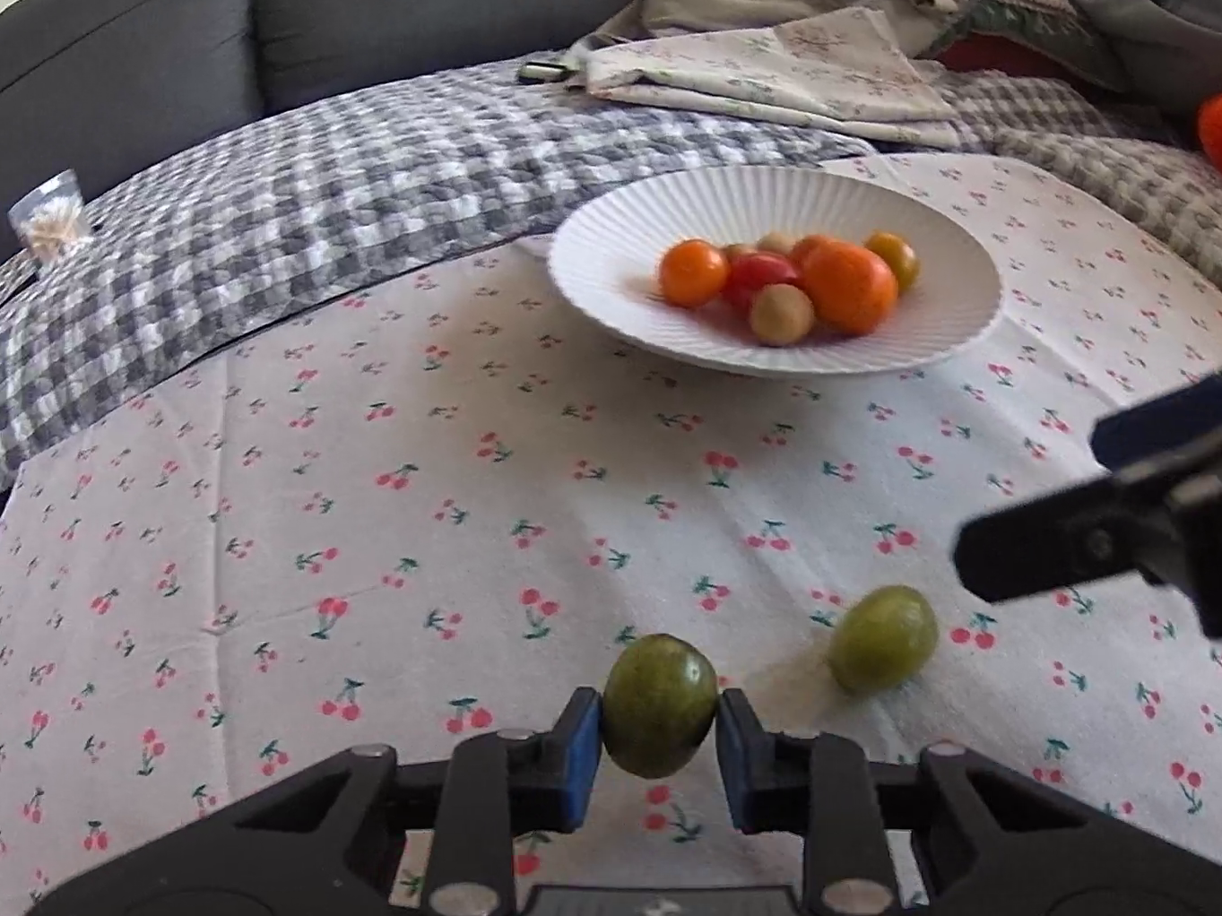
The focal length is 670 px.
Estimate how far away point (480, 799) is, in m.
0.082
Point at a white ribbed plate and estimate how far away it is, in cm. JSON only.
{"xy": [606, 249], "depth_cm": 30.8}
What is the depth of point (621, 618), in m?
0.211
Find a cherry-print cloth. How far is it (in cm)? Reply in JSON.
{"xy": [407, 516], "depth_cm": 24.5}
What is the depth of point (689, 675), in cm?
14.5
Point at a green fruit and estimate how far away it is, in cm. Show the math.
Location: (661, 690)
Edge pixels: (635, 774), (680, 640)
Span in the image = √((680 − 635)² + (774 − 640)²) = 141 px
Real span ≈ 3.2 cm
Depth = focal length × real span / span in the image = 670 × 3.2 / 141 = 15.2 cm
